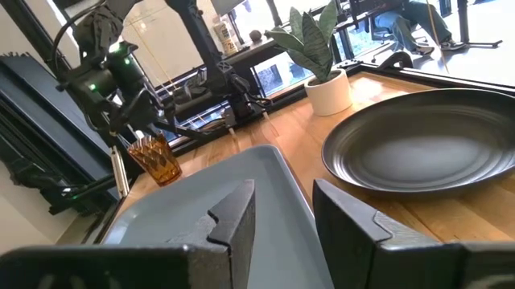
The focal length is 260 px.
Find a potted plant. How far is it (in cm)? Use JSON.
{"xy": [304, 42], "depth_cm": 53.4}
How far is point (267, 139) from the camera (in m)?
0.623
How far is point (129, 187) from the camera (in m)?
0.716
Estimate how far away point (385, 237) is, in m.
0.061
